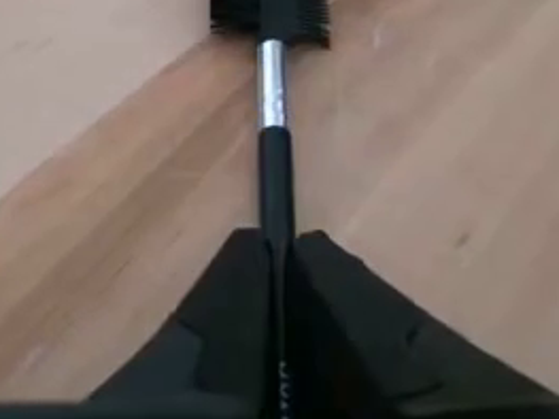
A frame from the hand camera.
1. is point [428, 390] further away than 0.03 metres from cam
Yes.
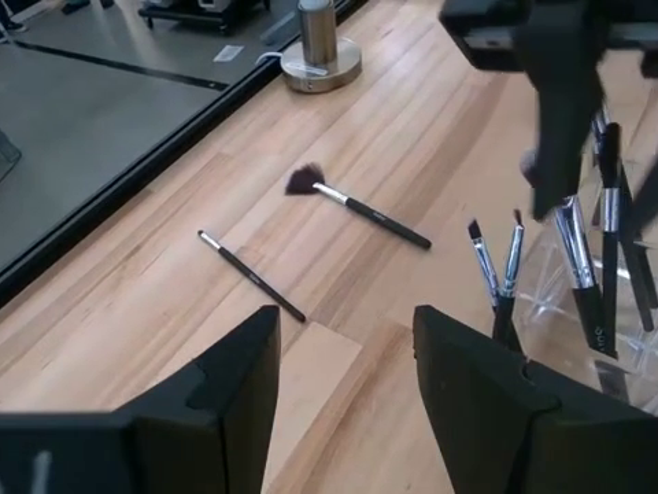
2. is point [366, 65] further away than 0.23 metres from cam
Yes.
